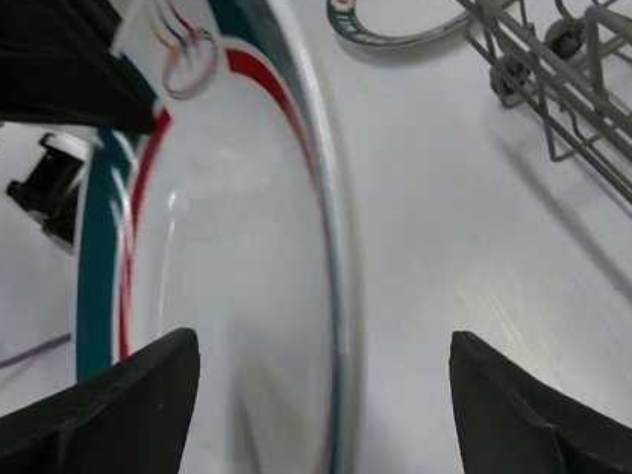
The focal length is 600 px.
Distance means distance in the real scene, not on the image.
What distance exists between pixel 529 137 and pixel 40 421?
1.483 ft

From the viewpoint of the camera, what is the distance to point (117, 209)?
230mm

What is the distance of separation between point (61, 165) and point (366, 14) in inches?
13.83

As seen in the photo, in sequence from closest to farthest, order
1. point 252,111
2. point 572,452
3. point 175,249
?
point 572,452 < point 252,111 < point 175,249

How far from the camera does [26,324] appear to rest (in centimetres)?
61.0

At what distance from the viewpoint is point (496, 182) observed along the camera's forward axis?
46.4 centimetres

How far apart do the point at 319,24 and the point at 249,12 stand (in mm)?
556

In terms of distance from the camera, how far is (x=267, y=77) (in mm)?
149

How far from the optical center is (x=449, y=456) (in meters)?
0.370

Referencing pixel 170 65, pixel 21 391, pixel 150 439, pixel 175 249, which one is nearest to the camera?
pixel 150 439

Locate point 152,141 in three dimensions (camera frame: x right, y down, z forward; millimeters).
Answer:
(-58, -33, 215)

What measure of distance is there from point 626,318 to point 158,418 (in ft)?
1.118

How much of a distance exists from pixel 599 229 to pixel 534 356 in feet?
0.346

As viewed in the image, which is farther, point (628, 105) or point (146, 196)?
point (628, 105)

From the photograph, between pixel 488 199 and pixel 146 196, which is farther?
pixel 488 199

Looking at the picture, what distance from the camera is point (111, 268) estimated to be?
234 millimetres

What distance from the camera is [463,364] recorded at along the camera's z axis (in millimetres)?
127

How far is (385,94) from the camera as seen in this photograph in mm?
566

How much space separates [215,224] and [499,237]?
297 millimetres

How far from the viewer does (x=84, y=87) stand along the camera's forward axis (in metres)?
0.213

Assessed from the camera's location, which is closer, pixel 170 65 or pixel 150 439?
pixel 150 439

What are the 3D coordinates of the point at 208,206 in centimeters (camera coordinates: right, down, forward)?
(-3.5, -1.0, 19.7)

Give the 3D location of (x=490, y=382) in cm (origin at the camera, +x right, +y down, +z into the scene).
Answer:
(3.1, 2.6, 10.3)
